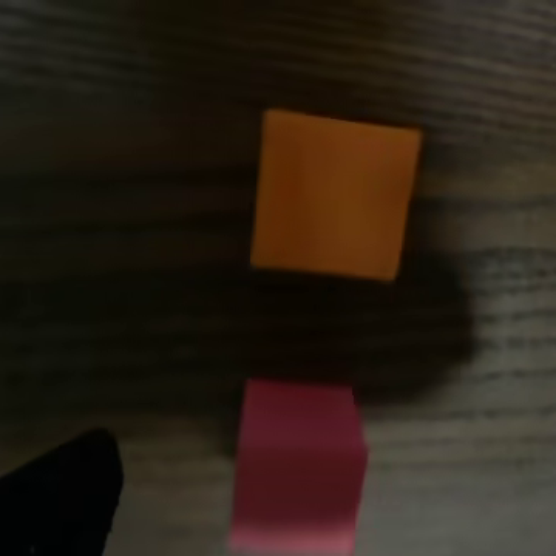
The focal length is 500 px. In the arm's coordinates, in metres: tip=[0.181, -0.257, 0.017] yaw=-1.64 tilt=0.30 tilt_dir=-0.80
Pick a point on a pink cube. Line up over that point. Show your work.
Pink cube: at (298, 462)
Going straight down, the gripper lands at: (345, 464)
Error right in the picture ≈ -0.009 m
Error up in the picture ≈ 0.002 m
Picture right, in the arm's axes = (cos(yaw), sin(yaw)) = (cos(-1.64), sin(-1.64)) = (-0.069, -0.998)
Picture up, in the arm's axes = (-sin(yaw), cos(yaw)) = (0.998, -0.069)
Move = error right × picture right + error up × picture up = -0.009 × (-0.069, -0.998) + 0.002 × (0.998, -0.069) = (0.003, 0.009) m
Target = tip + move = (0.181, -0.257) + (0.003, 0.009) = (0.184, -0.248) m
Distance to move = √(0.003² + 0.009²) = 0.009 m
Lined up already (within 0.02 m)? 0.009 < 0.02, so yes
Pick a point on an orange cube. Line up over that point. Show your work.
Orange cube: at (331, 195)
Going straight down, the gripper lands at: (345, 464)
Error right in the picture ≈ -0.003 m
Error up in the picture ≈ 0.051 m
Picture right, in the arm's axes = (cos(yaw), sin(yaw)) = (cos(-1.64), sin(-1.64)) = (-0.069, -0.998)
Picture up, in the arm's axes = (-sin(yaw), cos(yaw)) = (0.998, -0.069)
Move = error right × picture right + error up × picture up = -0.003 × (-0.069, -0.998) + 0.051 × (0.998, -0.069) = (0.051, -0.001) m
Target = tip + move = (0.181, -0.257) + (0.051, -0.001) = (0.232, -0.258) m
Distance to move = √(0.051² + (-0.001)²) = 0.051 m
Lined up already (within 0.02 m)? 0.051 ≥ 0.02, so no
